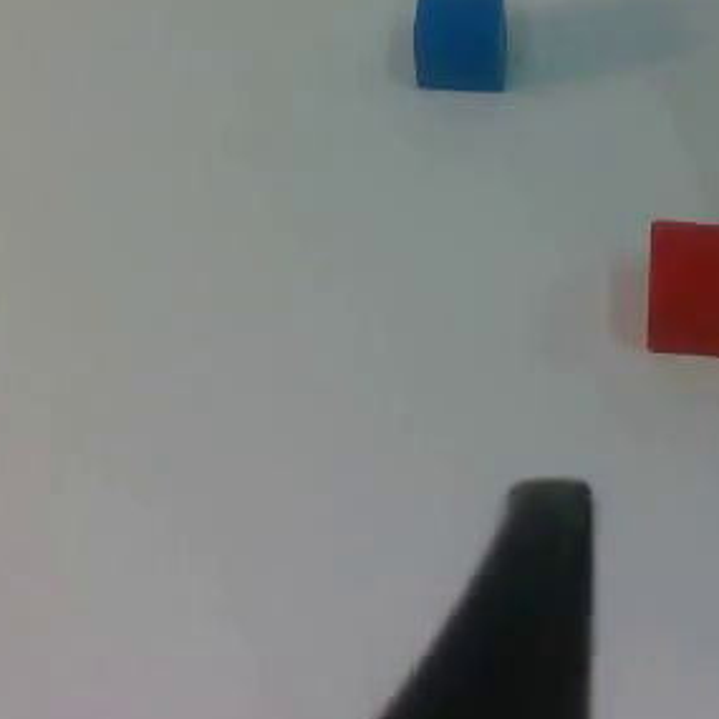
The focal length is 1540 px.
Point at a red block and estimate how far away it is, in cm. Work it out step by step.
Pixel: (700, 291)
Edges: (698, 223), (698, 354)
Apparent size = 354 - 223 = 131 px
Real size: about 3.9 cm
Distance from the camera = focal length * real size / apparent size = 1540 * 3.9 / 131 = 45.8 cm
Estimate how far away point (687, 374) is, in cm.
46.1
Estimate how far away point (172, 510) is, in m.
0.430
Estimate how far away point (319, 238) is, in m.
0.492
